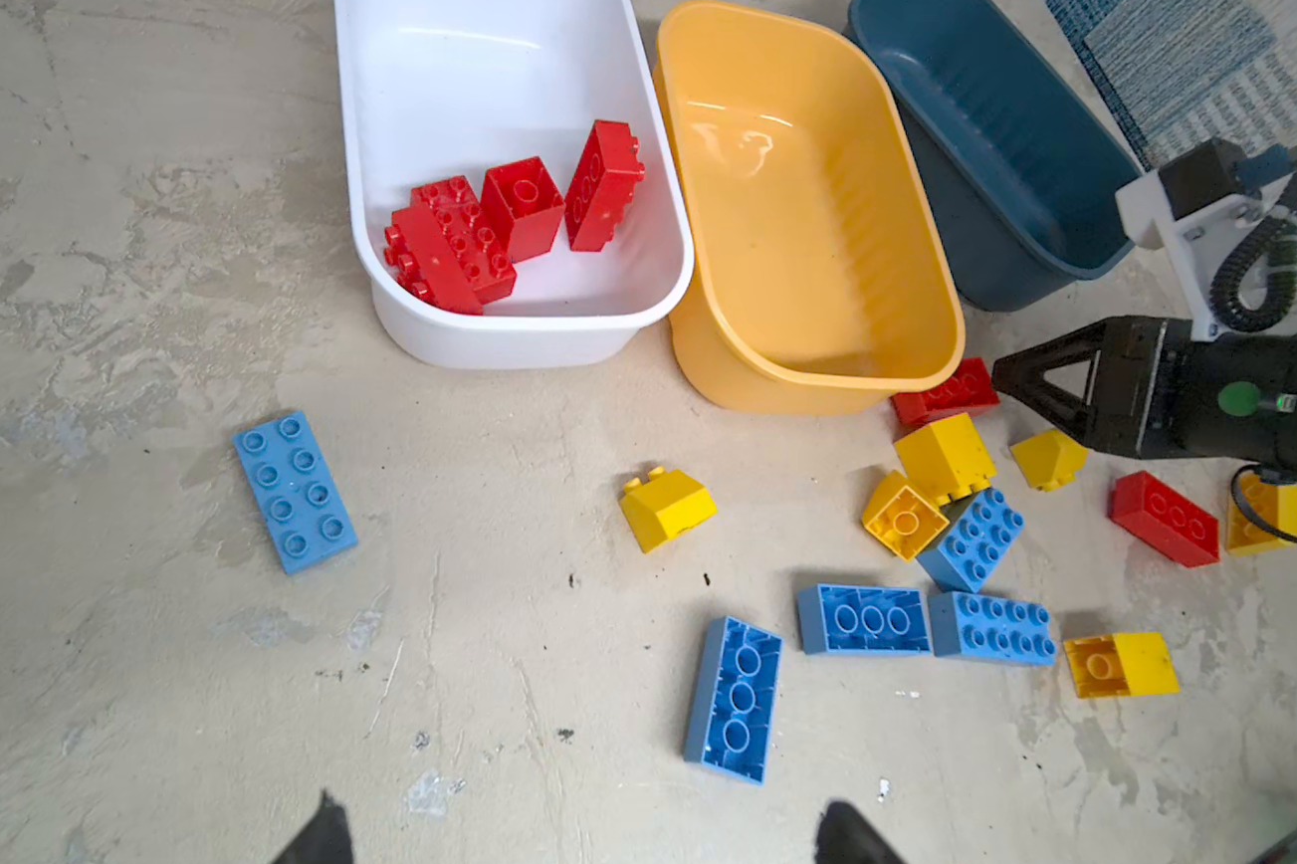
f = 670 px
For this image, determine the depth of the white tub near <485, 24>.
41.7 centimetres

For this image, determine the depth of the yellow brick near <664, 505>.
32.4 centimetres

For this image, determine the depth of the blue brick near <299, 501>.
29.4 centimetres

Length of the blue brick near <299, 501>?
6.4 centimetres

